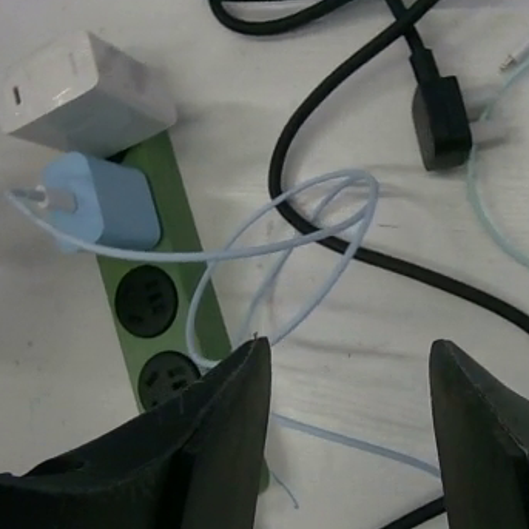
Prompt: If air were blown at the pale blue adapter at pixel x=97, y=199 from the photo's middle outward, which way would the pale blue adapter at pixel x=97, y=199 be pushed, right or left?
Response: left

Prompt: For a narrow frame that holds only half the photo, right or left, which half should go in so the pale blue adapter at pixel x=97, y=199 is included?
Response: left

